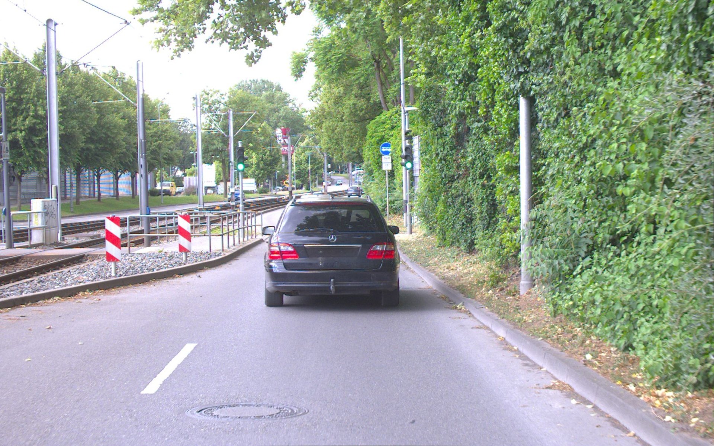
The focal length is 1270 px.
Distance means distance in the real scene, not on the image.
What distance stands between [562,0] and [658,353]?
13.7ft

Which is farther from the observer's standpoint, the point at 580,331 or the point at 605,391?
the point at 580,331

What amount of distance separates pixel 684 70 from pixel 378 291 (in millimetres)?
7890

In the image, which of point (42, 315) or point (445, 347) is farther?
point (42, 315)

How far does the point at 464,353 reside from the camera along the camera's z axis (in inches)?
484

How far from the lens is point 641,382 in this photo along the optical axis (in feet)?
30.7

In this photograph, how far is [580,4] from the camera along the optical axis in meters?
12.1

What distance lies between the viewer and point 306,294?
1597 cm

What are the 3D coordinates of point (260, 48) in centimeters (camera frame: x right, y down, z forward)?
(-202, -364, 2749)

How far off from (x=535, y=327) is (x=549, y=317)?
537 millimetres

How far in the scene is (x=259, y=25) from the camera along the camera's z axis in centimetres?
2691

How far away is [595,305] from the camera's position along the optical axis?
11508 mm

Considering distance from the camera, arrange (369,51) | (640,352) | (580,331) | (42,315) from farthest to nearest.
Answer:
(369,51) → (42,315) → (580,331) → (640,352)

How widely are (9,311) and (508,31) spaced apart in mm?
7169

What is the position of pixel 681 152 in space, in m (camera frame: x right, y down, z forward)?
(1.86, -0.37, 7.26)

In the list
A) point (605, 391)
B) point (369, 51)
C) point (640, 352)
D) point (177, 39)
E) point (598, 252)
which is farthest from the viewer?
point (369, 51)

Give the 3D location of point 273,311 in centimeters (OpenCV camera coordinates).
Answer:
(-105, 119, 1642)

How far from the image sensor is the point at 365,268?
15.5m

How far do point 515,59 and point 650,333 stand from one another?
6.86 metres

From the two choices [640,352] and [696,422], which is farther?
[640,352]

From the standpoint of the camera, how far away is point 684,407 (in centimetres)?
811

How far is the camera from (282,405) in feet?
30.4

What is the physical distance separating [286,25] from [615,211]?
1815 centimetres
